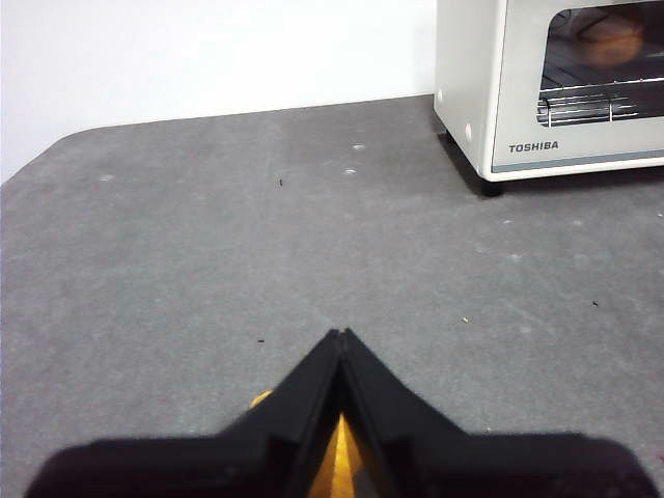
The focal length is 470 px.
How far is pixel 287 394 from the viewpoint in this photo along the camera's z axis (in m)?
0.09

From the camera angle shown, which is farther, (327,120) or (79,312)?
(327,120)

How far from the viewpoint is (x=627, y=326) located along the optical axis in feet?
0.95

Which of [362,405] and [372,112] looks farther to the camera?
[372,112]

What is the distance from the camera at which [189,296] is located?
35.4 centimetres

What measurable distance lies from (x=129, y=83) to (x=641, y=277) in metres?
0.70

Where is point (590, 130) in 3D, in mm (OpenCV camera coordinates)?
(208, -99, 392)

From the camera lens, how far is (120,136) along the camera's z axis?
0.69m

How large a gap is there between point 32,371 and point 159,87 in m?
0.53

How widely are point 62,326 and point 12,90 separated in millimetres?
543

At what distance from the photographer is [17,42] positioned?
0.66m

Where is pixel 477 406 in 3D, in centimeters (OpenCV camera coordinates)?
(7.3, 8.3, 25.2)

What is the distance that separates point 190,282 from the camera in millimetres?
368

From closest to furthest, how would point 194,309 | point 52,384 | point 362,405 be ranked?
1. point 362,405
2. point 52,384
3. point 194,309

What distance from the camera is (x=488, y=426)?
0.790 feet

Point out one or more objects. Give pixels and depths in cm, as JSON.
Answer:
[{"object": "potato", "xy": [611, 44], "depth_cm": 35.4}, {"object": "oven", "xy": [550, 83], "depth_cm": 36.8}]

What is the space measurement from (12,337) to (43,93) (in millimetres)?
519

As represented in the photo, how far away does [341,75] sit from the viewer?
0.72 m
